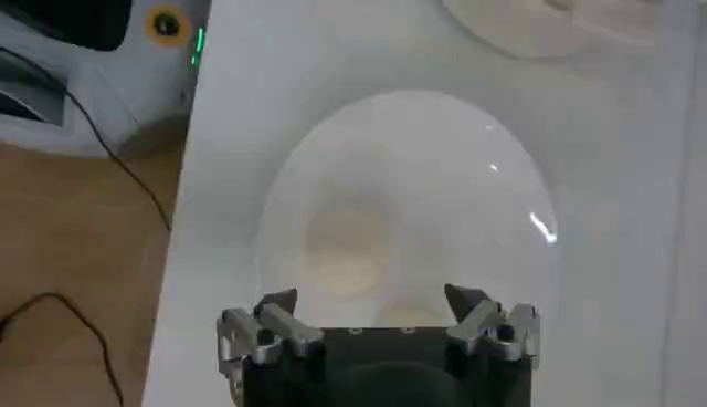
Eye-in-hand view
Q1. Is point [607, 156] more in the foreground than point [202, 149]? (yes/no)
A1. no

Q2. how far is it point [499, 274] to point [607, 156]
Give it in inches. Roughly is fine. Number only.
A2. 8

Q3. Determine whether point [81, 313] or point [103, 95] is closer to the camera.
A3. point [103, 95]

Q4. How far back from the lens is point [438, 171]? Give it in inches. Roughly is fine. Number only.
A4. 14

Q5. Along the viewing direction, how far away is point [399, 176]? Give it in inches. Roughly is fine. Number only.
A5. 14

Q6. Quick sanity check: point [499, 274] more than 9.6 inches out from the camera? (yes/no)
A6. yes

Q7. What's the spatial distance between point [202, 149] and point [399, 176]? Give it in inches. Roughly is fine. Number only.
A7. 7

